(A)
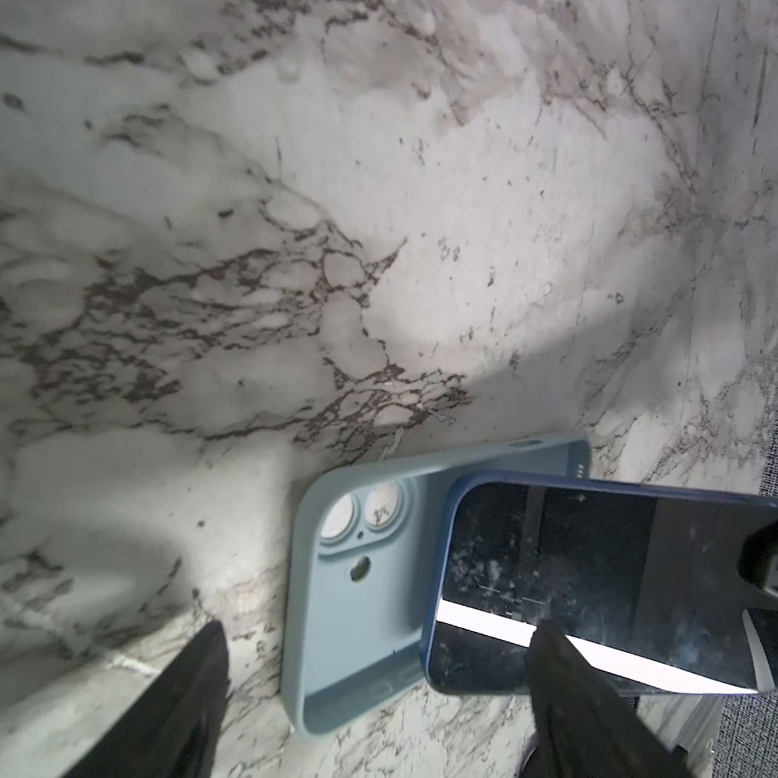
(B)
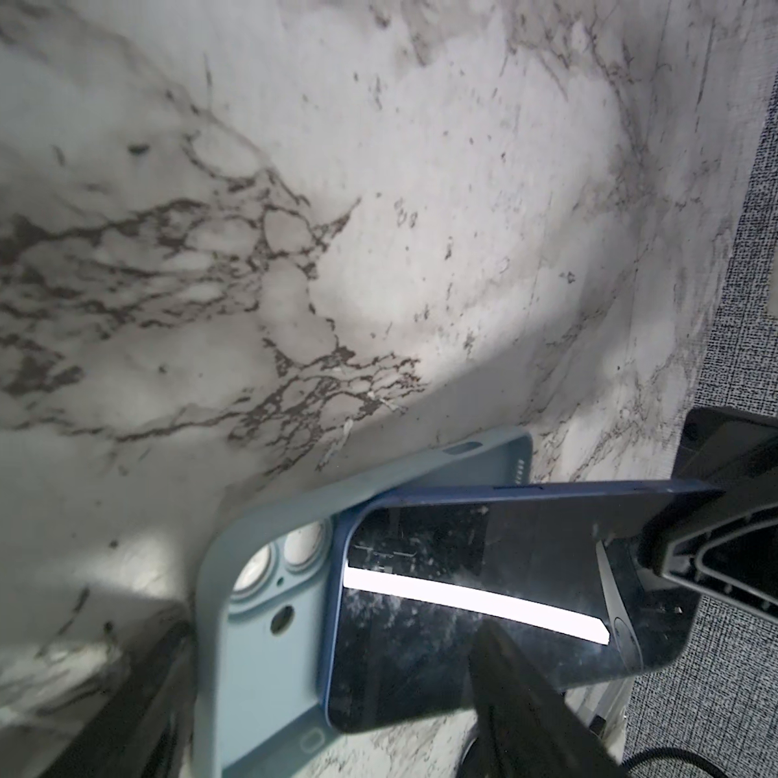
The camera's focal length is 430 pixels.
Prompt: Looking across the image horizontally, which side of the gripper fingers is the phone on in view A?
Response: right

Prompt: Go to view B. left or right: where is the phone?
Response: right

